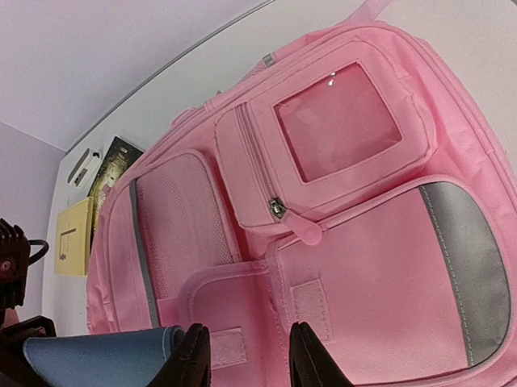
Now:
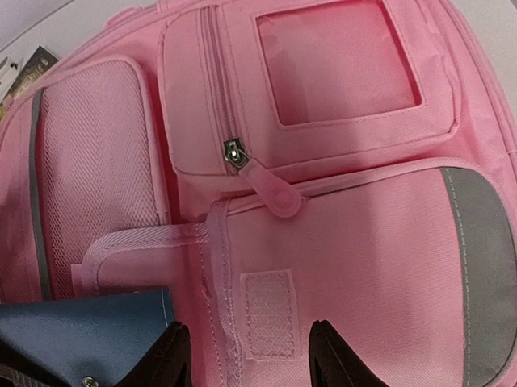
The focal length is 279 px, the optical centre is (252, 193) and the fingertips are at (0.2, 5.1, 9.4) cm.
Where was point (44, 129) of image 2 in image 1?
[142, 207]
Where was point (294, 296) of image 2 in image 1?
[324, 297]
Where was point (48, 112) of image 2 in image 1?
[143, 195]
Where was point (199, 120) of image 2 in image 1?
[250, 189]
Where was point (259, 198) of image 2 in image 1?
[296, 235]
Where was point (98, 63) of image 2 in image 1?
[172, 157]
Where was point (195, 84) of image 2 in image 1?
[242, 164]
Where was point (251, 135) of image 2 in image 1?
[285, 193]
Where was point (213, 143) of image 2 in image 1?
[261, 203]
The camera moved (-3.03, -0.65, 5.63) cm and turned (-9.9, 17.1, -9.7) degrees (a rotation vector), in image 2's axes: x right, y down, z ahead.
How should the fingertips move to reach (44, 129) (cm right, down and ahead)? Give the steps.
Match in image 1: (142, 207)
Lens distortion: too large to triangulate
Depth by eye ≈ 14.3 cm
Right of the camera ≈ -13.6 cm
Down from the camera ≈ -4.2 cm
From the fingertips = (right, down, depth) - fingertips = (-13.6, -4.2, 14.3) - (0.2, 5.1, 9.4) = (-13.8, -9.3, 4.9) cm
Would the fingertips close on that exact spot? no
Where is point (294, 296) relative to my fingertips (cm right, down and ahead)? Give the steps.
Match in image 1: (324, 297)
Lens distortion: small
Corrected for the turn = (324, 297) rotated by (9.9, -17.1, 9.7) degrees = (225, 246)
Disparity in x = 225 - 294 = -69 px
Pixels from centre = 225 - 252 = -27 px
Depth = (focal length · move right - pixels from centre · move ahead) / disparity = (279 · (-3.03) - (-27) · 5.63) / (-69) = (-845.37 - (-152.01)) / (-69) = -693.36 / (-69) = 10.0 cm
Right of the camera ≈ 1.6 cm
Down from the camera ≈ 3.9 cm
From the fingertips = (right, down, depth) - fingertips = (1.6, 3.9, 10.0) - (0.2, 5.1, 9.4) = (1.4, -1.2, 0.6) cm
Would the fingertips close on that exact spot? maybe
